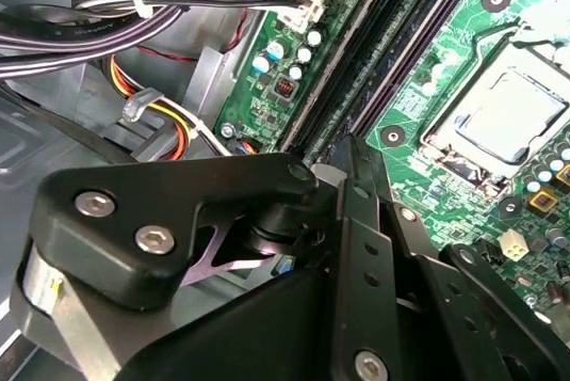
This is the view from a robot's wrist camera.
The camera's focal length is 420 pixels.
Which side of the photo is the motherboard at 520,135 not on, right or left? Answer: left
Starting at the middle of the photo, does the path to the processor socket at 517,98 head towards or away from the left border? Answer: away from
